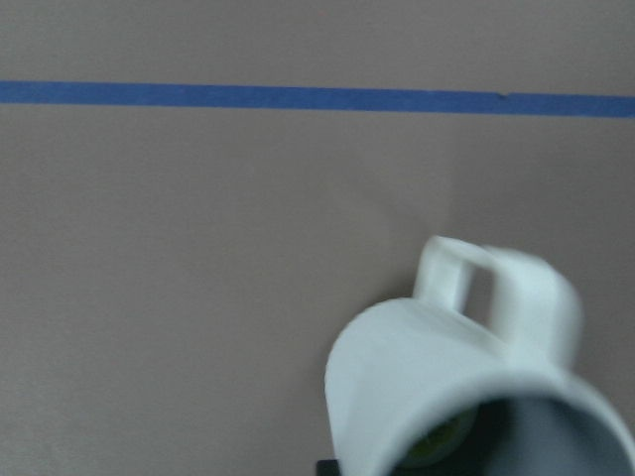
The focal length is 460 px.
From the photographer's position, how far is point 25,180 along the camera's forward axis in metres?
0.209

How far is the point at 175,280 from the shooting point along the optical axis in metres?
0.213

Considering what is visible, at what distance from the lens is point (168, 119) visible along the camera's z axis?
0.208 m

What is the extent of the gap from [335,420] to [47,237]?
152mm

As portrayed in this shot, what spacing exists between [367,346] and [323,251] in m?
0.049

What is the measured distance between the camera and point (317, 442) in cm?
21.9

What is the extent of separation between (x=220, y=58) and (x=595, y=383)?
0.231 meters

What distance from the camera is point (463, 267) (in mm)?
214

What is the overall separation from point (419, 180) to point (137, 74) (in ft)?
0.444

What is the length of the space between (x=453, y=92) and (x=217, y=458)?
20.2 cm

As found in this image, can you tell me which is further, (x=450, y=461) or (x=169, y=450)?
(x=169, y=450)

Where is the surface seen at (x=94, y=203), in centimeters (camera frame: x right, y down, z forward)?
(-10.2, -1.7, 21.0)

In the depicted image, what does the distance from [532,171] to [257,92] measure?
0.130m

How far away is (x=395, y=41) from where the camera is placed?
0.206 metres

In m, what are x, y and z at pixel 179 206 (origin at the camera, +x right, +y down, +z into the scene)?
(-0.063, -0.015, 0.211)

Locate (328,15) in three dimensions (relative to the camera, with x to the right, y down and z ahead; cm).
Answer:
(0.5, -10.0, 20.5)

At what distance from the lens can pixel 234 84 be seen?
0.207 meters

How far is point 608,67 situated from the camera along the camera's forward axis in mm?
208

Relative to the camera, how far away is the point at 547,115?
0.210 metres
